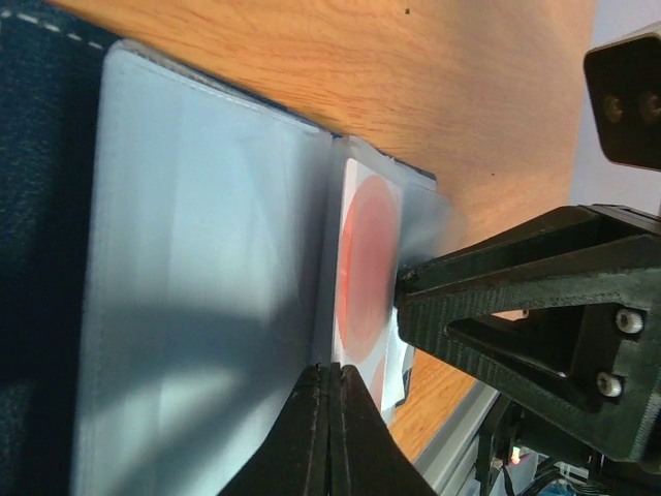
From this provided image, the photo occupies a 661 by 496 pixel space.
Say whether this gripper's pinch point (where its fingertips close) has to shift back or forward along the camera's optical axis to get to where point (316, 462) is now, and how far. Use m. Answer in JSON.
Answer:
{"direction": "back", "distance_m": 0.036}

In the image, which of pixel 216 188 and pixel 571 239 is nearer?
pixel 216 188

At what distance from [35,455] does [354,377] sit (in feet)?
0.190

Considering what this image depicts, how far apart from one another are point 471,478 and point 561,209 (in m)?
0.266

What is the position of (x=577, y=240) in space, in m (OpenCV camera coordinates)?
(0.091, -0.002, 0.146)

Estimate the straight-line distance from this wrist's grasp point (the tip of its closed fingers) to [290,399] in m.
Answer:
0.022

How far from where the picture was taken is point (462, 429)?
0.297 metres

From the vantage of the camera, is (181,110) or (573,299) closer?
(181,110)

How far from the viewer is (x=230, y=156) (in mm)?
89

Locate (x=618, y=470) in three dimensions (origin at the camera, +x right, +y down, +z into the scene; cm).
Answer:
(22.8, 17.6, 31.4)

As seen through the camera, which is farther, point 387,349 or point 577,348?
point 387,349

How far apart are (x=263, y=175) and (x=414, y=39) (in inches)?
3.75

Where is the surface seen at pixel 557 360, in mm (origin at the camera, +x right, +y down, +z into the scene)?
(82, 41, 144)

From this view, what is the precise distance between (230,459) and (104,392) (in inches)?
1.74

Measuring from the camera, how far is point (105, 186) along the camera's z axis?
67 millimetres

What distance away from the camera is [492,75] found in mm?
230

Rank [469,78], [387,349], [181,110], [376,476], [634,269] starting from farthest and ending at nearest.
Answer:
[469,78]
[387,349]
[634,269]
[181,110]
[376,476]

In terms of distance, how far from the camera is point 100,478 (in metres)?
0.075

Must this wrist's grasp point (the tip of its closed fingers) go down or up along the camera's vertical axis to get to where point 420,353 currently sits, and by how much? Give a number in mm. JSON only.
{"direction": "down", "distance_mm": 21}

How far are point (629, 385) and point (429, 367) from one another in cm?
11.1

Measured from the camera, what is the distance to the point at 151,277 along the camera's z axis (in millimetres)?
78

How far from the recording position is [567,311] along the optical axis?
0.474ft

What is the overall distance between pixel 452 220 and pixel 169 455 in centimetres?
16.9

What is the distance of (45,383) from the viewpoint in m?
0.067

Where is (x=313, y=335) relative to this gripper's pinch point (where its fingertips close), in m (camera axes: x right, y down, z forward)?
(-0.005, -0.007, 0.027)

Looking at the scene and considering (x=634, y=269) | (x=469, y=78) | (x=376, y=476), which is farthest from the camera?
(x=469, y=78)

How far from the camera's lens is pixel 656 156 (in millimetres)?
134
